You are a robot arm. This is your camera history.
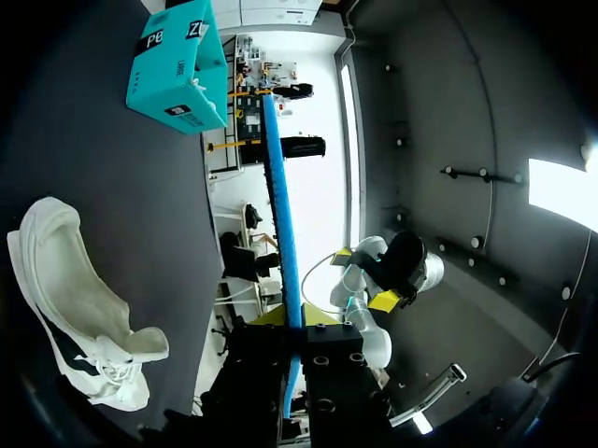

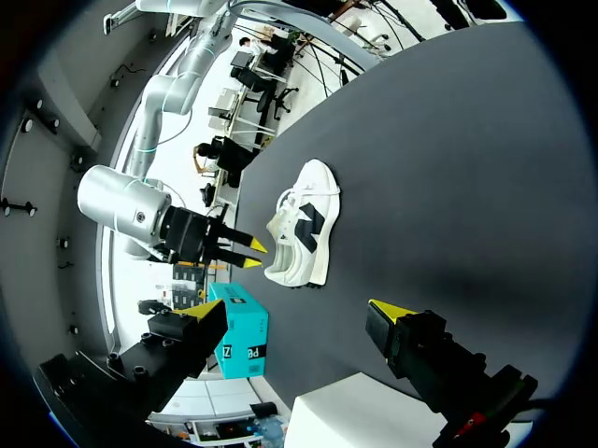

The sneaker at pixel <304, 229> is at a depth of 0.4 m.
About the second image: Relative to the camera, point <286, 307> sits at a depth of 0.5 m.
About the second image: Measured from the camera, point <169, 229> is 0.3 m away.
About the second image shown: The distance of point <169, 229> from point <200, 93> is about 4.2 m.
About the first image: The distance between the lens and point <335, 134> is 3.1 m.
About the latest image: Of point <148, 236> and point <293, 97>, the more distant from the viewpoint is point <293, 97>.
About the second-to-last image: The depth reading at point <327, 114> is 3.0 m.
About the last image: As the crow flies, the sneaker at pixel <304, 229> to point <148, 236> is 0.3 m.
